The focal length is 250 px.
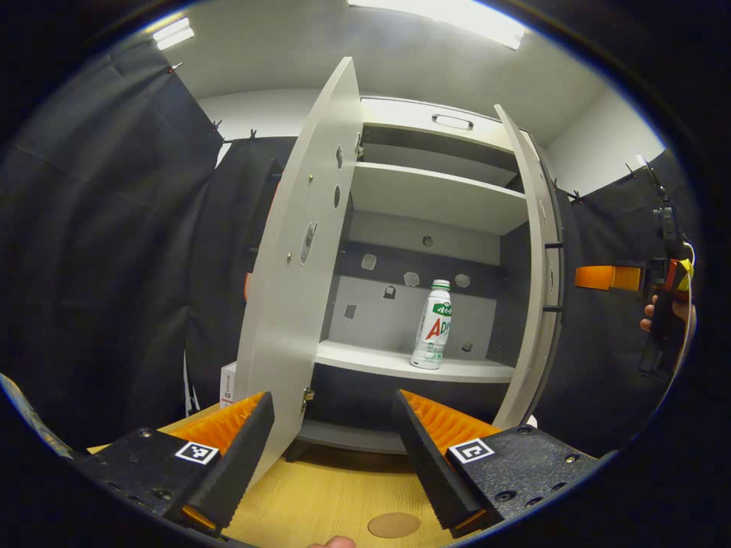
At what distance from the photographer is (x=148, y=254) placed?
1.730 feet

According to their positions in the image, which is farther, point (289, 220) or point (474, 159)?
point (474, 159)

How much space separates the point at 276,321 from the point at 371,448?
382 millimetres

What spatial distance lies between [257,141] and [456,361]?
4.310ft

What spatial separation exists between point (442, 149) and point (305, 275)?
21.88 inches

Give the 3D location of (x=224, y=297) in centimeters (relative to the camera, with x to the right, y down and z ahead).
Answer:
(-52.8, 10.3, 80.1)

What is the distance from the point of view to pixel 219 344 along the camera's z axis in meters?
0.758

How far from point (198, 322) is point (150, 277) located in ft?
0.934

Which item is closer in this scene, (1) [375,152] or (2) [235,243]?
(1) [375,152]

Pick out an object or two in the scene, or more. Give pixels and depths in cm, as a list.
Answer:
- bottle (432,325): 45.2 cm

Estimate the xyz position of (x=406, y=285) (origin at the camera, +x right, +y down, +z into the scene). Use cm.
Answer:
(12.2, 3.6, 70.4)

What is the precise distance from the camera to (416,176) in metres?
0.487

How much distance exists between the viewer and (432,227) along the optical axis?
729 millimetres

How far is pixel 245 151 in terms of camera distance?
92.5 cm

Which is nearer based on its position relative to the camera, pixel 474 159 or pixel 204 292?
pixel 474 159

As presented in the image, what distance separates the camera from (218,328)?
76.7 cm

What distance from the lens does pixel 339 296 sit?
70.2 centimetres

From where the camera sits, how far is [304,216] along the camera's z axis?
0.778ft
